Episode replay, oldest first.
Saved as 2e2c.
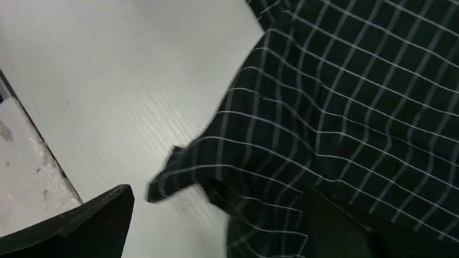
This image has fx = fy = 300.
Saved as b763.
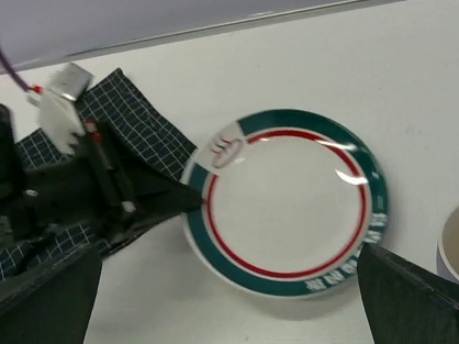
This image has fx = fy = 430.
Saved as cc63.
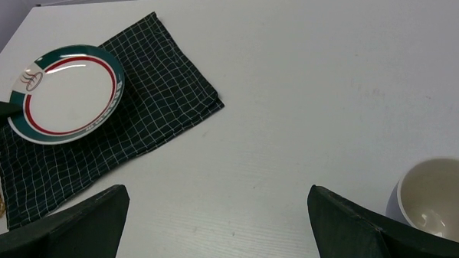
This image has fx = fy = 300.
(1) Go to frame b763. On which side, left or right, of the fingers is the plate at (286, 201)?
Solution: I'm going with right.
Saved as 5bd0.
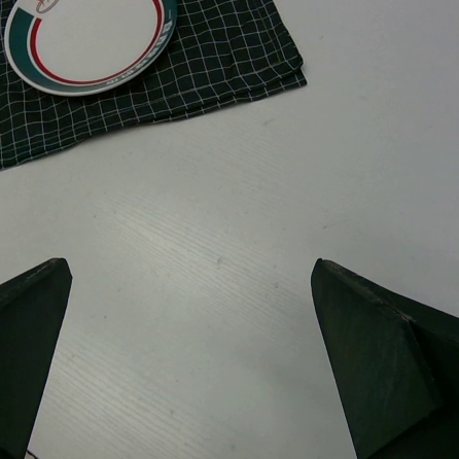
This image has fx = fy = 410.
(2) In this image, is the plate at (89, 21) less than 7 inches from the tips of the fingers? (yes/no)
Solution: no
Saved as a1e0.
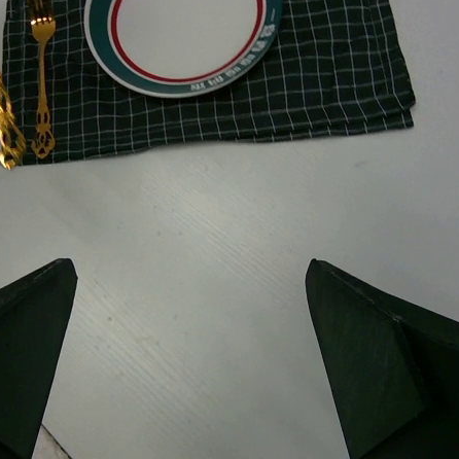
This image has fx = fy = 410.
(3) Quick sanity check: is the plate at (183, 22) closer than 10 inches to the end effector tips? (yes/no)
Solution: no
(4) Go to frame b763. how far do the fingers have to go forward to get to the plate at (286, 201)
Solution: Something like 7.6 inches.
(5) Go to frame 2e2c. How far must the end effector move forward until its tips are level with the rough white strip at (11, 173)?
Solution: Something like 3.7 inches.
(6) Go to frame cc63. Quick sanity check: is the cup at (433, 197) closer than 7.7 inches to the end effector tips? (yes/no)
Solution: no
